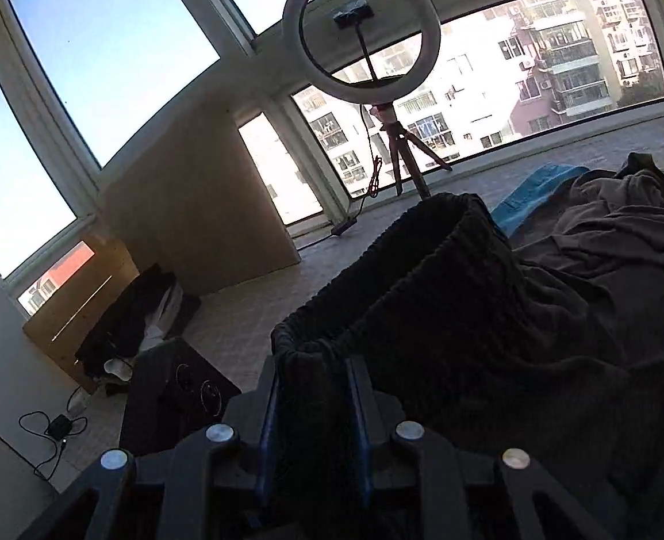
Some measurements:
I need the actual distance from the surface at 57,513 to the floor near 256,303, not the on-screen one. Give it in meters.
It's about 0.67 meters.
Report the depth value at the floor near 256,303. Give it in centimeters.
70 centimeters.
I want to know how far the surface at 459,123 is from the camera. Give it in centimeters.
I'd say 65 centimeters.
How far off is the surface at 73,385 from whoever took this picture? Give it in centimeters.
It's 76 centimeters away.
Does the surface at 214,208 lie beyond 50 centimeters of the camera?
yes
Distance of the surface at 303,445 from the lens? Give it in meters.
Maybe 0.12 meters.
